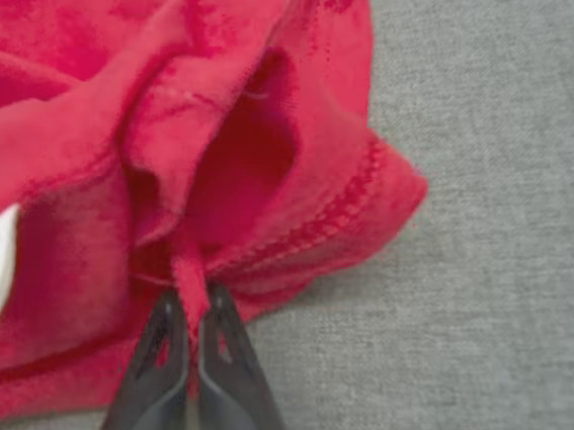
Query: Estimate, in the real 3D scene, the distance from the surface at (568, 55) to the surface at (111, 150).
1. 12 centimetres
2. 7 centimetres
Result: 1.
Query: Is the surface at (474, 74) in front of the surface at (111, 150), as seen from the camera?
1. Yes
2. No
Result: 2.
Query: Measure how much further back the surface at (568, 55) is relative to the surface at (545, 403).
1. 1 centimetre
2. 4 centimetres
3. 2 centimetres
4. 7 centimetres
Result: 2.
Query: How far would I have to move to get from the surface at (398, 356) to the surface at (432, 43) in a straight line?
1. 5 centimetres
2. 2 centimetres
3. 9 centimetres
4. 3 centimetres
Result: 3.
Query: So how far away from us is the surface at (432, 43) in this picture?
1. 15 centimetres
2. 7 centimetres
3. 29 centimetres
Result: 1.
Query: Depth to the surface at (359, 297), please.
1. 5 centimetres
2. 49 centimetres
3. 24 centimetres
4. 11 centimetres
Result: 4.
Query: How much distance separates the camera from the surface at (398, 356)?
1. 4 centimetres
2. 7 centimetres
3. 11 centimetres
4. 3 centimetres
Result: 3.
